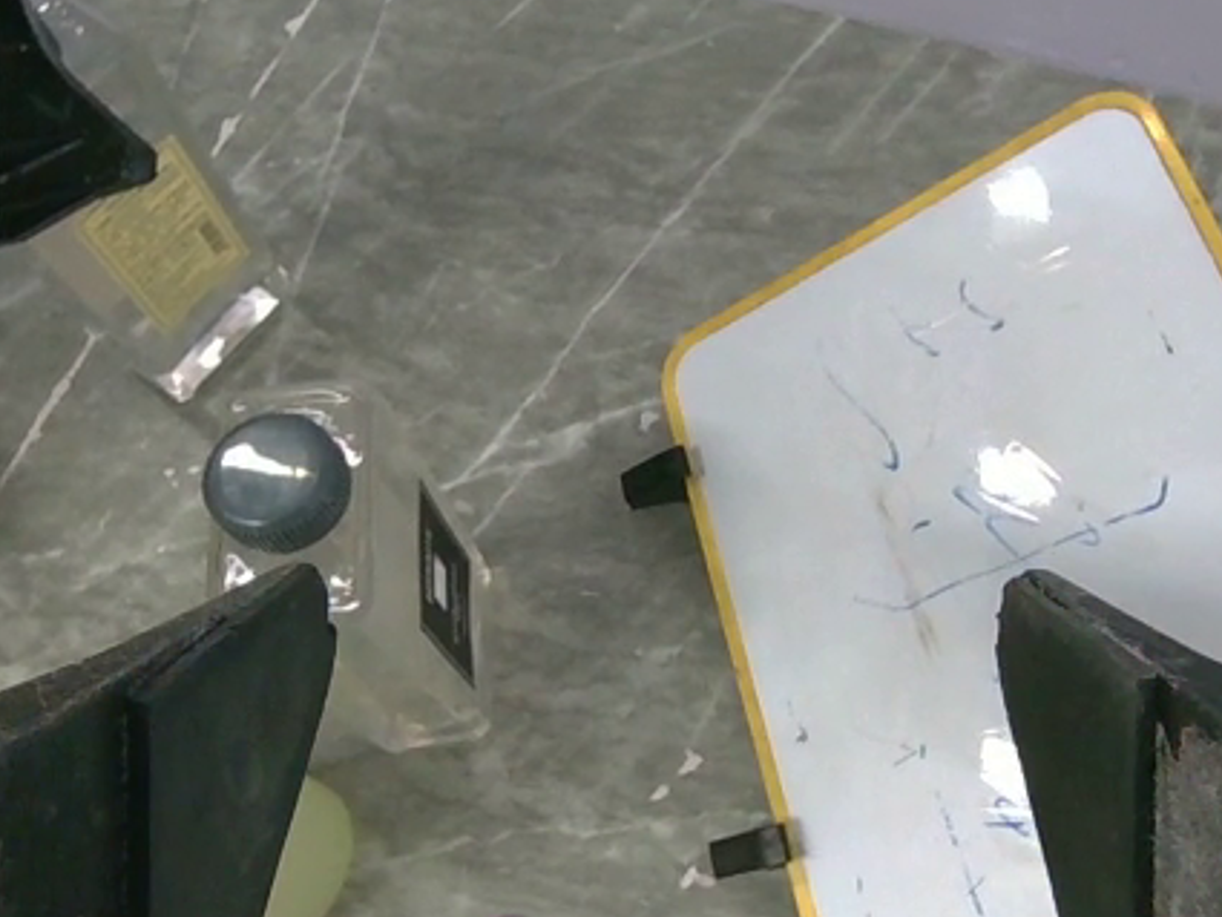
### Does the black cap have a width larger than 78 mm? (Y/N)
N

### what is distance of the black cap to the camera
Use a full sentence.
As far as I can tell, the black cap is 286 mm from the camera.

